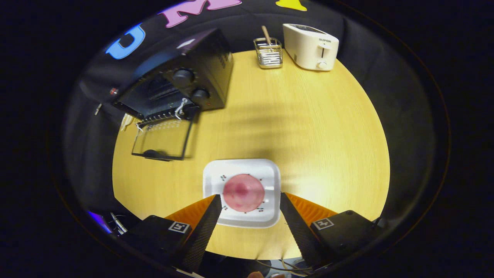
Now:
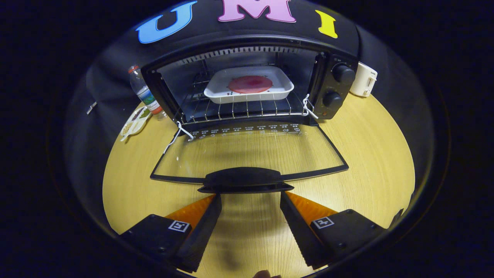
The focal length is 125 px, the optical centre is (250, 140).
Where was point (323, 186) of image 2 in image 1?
[195, 163]
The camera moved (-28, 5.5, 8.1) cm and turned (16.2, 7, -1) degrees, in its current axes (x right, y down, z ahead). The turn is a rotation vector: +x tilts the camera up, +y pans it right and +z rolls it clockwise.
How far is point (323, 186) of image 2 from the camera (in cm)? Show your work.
Same point in image 1: (195, 163)
Lens distortion: too large to triangulate
Depth ≈ 15.3 cm
